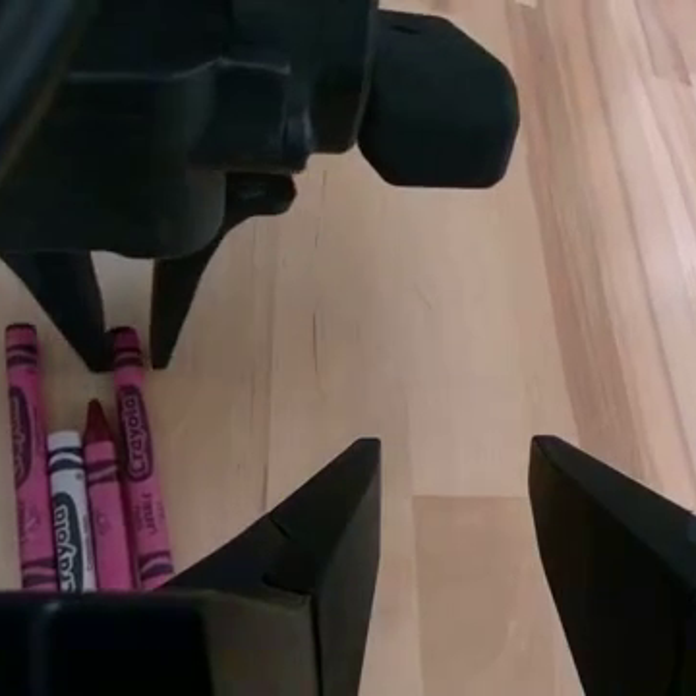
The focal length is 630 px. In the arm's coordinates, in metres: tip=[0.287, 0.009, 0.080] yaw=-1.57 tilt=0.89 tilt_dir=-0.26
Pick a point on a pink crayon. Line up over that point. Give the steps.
Pink crayon: at (35, 534)
Where the gripper would land: (346, 552)
Error right in the image ≈ -0.083 m
Error up in the image ≈ -0.003 m
Image right, in the arm's axes = (cos(yaw), sin(yaw)) = (cos(-1.57), sin(-1.57)) = (0.001, -1.000)
Image up, in the arm's axes = (-sin(yaw), cos(yaw)) = (1.000, 0.001)
Move = error right · image right + error up · image up = -0.083 · (0.001, -1.000) + (-0.003) · (1.000, 0.001) = (-0.003, 0.083) m
New position = tip + move = (0.287, 0.009) + (-0.003, 0.083) = (0.284, 0.092) m
Distance to move = √((-0.003)² + 0.083²) = 0.083 m
Lined up before moving (within 0.02 m)? 0.083 ≥ 0.02, so no
